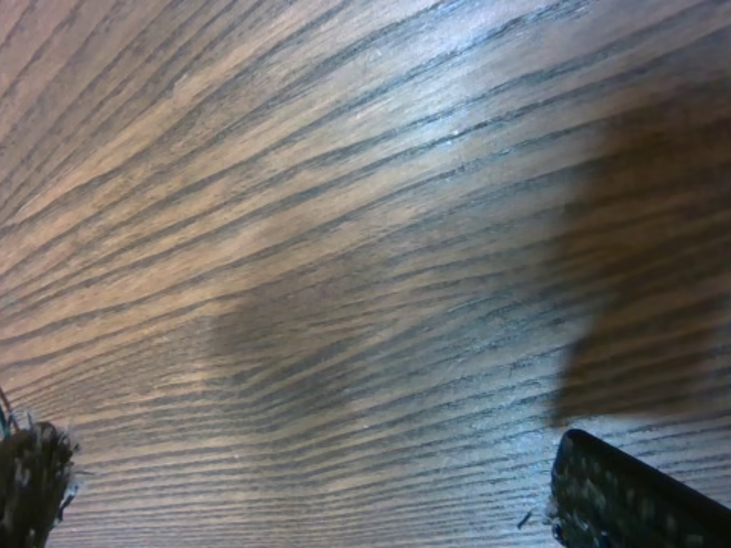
### Camera distance of the spot at (541,197)?
About 0.10 m.

### Quick one: depth of the spot at (501,172)?
About 0.10 m.

### Depth to the spot at (501,515), please.
About 0.12 m.

### Check the photo: how much farther is the spot at (235,423) than the spot at (608,160)?
About 0.05 m.

### Depth to the spot at (573,419), please.
About 0.11 m.

### From where this photo was taken, how far away is the spot at (567,465)?
About 0.10 m.

